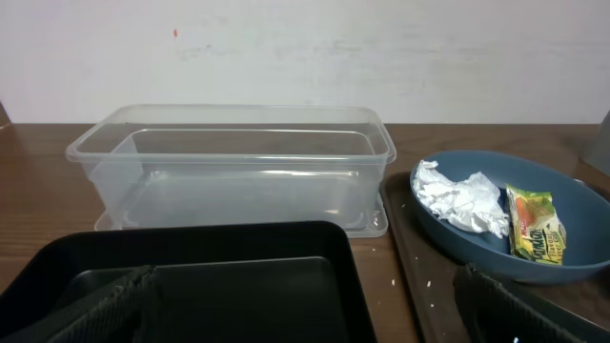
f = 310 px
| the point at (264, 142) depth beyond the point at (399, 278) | 4.7 inches |
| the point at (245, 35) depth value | 20.7 inches |
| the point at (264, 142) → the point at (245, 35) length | 8.9 inches |
